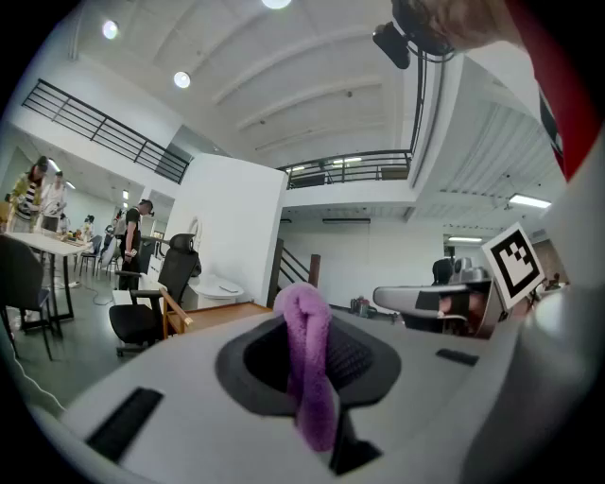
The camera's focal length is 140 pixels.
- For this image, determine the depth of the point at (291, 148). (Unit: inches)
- Approximately 210.4 inches.
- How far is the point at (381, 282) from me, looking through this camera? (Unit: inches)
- Approximately 126.0 inches.
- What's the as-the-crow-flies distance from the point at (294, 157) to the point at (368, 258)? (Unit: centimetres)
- Approximately 522.0 centimetres.
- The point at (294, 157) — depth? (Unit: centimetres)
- Approximately 580.2 centimetres.
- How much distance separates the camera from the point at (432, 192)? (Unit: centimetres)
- Approximately 175.3 centimetres.
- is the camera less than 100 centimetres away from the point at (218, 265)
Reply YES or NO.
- NO.
